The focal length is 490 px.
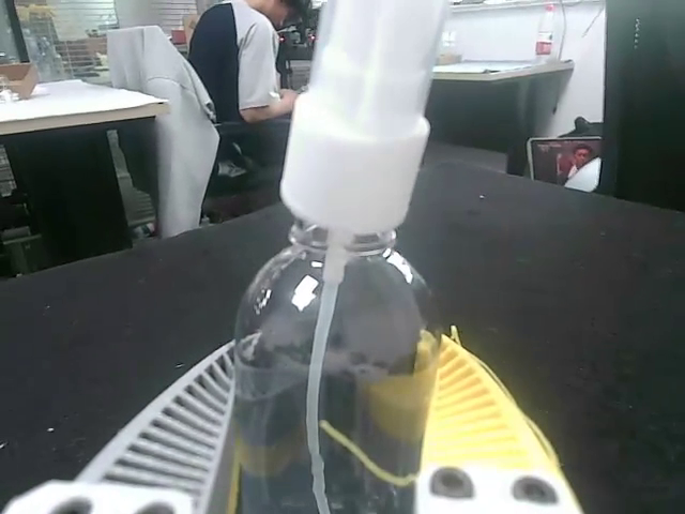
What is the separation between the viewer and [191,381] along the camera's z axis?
9.9 centimetres

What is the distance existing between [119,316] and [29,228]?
4.796ft

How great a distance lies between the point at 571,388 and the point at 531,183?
30.0cm

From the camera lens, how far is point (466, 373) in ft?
0.335

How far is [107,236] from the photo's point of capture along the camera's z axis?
1293 mm

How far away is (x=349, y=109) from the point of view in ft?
0.227

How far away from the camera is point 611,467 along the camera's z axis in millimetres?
175

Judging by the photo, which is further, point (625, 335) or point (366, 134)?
point (625, 335)

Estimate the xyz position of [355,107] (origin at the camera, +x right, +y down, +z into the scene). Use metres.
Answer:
(0.004, -0.020, 0.069)

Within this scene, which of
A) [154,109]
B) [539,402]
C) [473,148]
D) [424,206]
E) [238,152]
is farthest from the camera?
[473,148]

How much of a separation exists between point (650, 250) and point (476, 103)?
71.08 inches

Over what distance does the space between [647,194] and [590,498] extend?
548 millimetres

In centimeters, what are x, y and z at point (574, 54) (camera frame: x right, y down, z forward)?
(89.8, -72.5, 180.3)

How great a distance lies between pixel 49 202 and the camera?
1.226 meters

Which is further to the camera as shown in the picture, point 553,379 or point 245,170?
point 245,170

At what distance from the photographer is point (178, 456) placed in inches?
3.35

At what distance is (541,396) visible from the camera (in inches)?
8.25
